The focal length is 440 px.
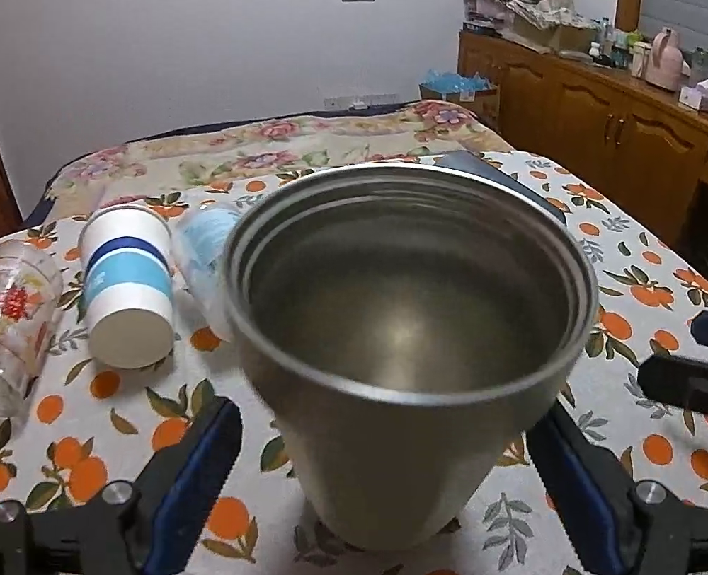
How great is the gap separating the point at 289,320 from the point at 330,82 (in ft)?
7.428

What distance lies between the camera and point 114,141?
190.1 cm

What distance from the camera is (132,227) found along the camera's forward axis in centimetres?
24.7

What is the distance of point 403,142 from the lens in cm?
123.9

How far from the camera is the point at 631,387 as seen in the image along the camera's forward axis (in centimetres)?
22.4

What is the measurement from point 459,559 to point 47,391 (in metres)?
0.251

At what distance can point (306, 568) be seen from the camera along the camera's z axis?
0.510 feet

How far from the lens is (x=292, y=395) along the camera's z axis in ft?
0.252

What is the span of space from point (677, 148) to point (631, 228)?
109.9 centimetres

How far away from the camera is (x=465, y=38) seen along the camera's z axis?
2.059 m

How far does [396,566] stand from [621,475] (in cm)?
12.0

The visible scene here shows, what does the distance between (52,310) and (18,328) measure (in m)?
0.046

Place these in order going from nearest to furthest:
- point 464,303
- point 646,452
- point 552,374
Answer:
point 552,374
point 464,303
point 646,452

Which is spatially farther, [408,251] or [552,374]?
[408,251]

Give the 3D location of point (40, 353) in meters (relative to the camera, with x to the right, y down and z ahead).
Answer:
(-0.210, 0.044, 0.232)

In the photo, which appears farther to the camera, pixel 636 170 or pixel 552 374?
pixel 636 170

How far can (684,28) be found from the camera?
3.995ft

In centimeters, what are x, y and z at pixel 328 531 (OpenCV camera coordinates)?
(-1.3, 10.7, 17.0)

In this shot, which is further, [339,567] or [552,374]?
[339,567]

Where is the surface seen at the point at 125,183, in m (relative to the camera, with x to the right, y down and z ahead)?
(-0.612, -0.274, 1.022)

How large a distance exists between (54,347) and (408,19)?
2.330 m

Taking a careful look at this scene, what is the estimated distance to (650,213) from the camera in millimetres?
1248

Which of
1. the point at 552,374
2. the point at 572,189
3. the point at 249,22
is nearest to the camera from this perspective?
the point at 552,374
